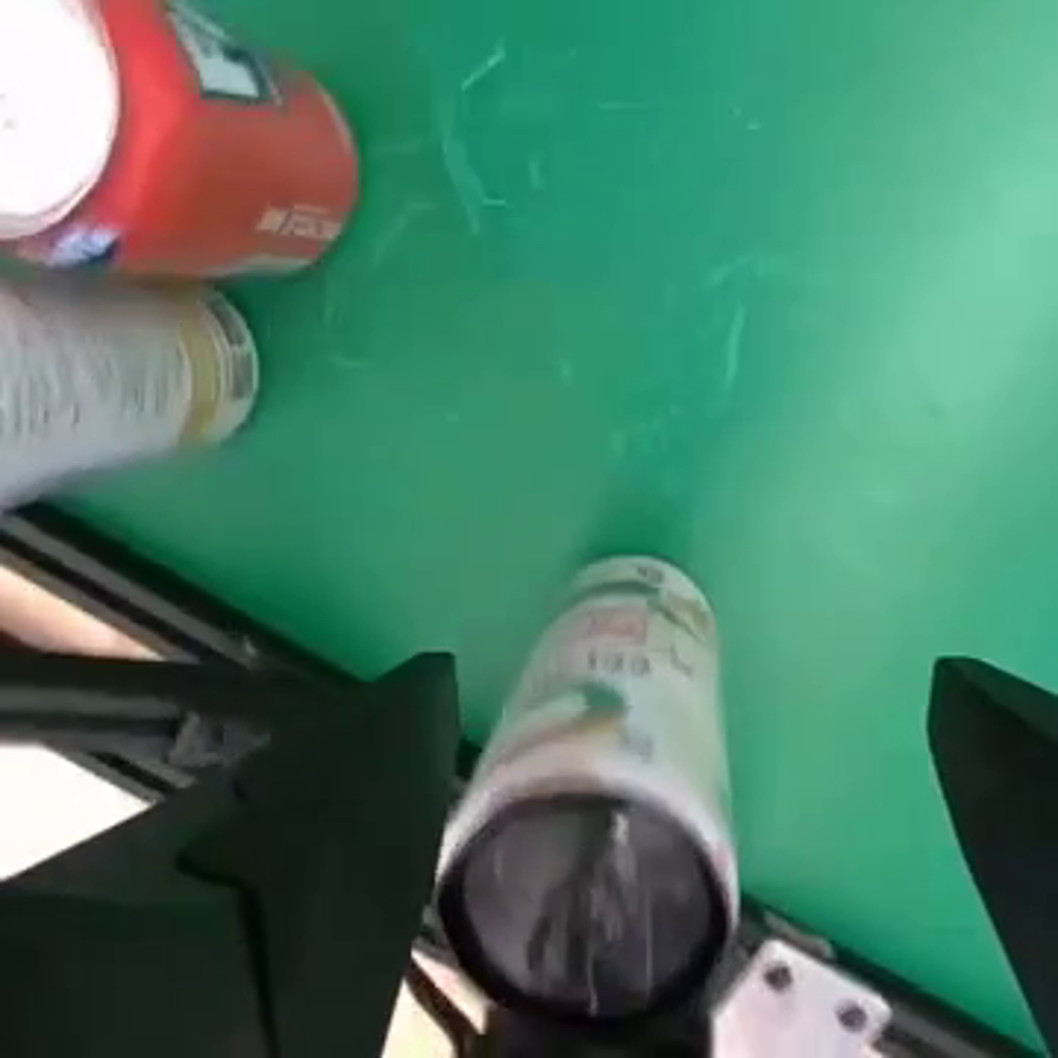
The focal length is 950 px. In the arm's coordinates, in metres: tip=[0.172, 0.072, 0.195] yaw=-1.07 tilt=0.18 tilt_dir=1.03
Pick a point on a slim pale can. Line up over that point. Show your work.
Slim pale can: at (595, 794)
Where the gripper would land: (699, 470)
Offset right in the image ~ -0.018 m
Offset up in the image ~ -0.038 m
Image right, in the arm's axes = (cos(yaw), sin(yaw)) = (cos(-1.07), sin(-1.07)) = (0.480, -0.877)
Image up, in the arm's axes = (-sin(yaw), cos(yaw)) = (0.877, 0.480)
Move = offset right * image right + offset up * image up = -0.018 * (0.480, -0.877) + (-0.038) * (0.877, 0.480) = (-0.042, -0.002) m
Goal = tip + move = (0.172, 0.072) + (-0.042, -0.002) = (0.130, 0.070) m
Distance to move = sqrt((-0.042)**2 + (-0.002)**2) = 0.042 m
Already lined up (within 0.02 m)? 0.042 >= 0.02, so no
